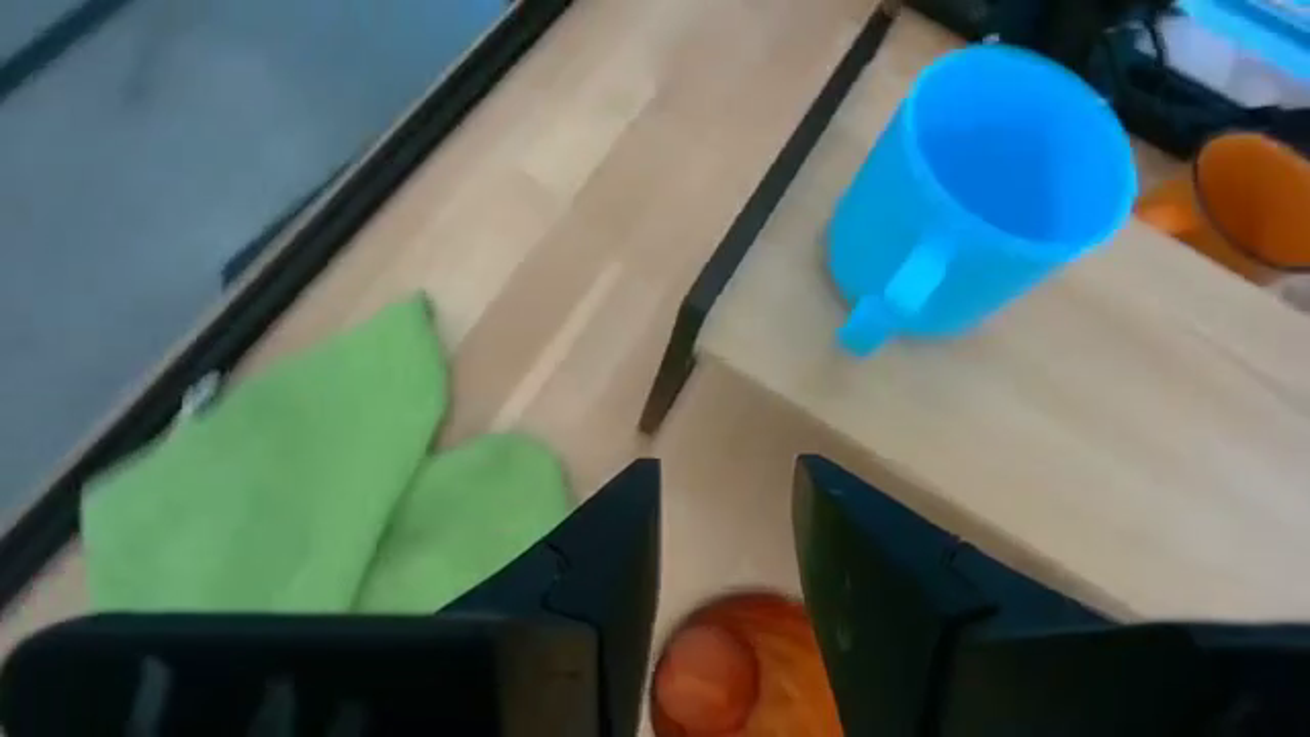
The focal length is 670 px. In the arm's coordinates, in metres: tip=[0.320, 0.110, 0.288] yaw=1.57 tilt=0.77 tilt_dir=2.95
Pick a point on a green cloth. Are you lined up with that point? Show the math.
Green cloth: at (308, 492)
Going straight down, the gripper lands at: (589, 608)
Offset right in the image ≈ -0.158 m
Offset up in the image ≈ 0.058 m
Image right, in the arm's axes = (cos(yaw), sin(yaw)) = (cos(1.57), sin(1.57)) = (0.001, 1.000)
Image up, in the arm's axes = (-sin(yaw), cos(yaw)) = (-1.000, 0.001)
Move = offset right × image right + offset up × image up = -0.158 × (0.001, 1.000) + 0.058 × (-1.000, 0.001) = (-0.058, -0.158) m
Goal = tip + move = (0.320, 0.110) + (-0.058, -0.158) = (0.262, -0.048) m
Distance to move = √((-0.058)² + (-0.158)²) = 0.168 m
Lined up (within 0.02 m)? 0.168 ≥ 0.02, so no
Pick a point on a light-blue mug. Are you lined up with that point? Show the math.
Light-blue mug: at (983, 185)
Going straight down, the gripper lands at: (589, 608)
Offset right in the image ≈ 0.150 m
Offset up in the image ≈ 0.163 m
Image right, in the arm's axes = (cos(yaw), sin(yaw)) = (cos(1.57), sin(1.57)) = (0.001, 1.000)
Image up, in the arm's axes = (-sin(yaw), cos(yaw)) = (-1.000, 0.001)
Move = offset right × image right + offset up × image up = 0.150 × (0.001, 1.000) + 0.163 × (-1.000, 0.001) = (-0.163, 0.150) m
Goal = tip + move = (0.320, 0.110) + (-0.163, 0.150) = (0.157, 0.260) m
Distance to move = √((-0.163)² + 0.150²) = 0.222 m
Lined up (within 0.02 m)? 0.222 ≥ 0.02, so no
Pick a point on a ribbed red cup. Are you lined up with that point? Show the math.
Ribbed red cup: at (715, 666)
Going straight down, the gripper lands at: (589, 608)
Offset right in the image ≈ 0.073 m
Offset up in the image ≈ -0.030 m
Image right, in the arm's axes = (cos(yaw), sin(yaw)) = (cos(1.57), sin(1.57)) = (0.001, 1.000)
Image up, in the arm's axes = (-sin(yaw), cos(yaw)) = (-1.000, 0.001)
Move = offset right × image right + offset up × image up = 0.073 × (0.001, 1.000) + (-0.030) × (-1.000, 0.001) = (0.030, 0.073) m
Goal = tip + move = (0.320, 0.110) + (0.030, 0.073) = (0.350, 0.183) m
Distance to move = √(0.030² + 0.073²) = 0.079 m
Lined up (within 0.02 m)? 0.079 ≥ 0.02, so no
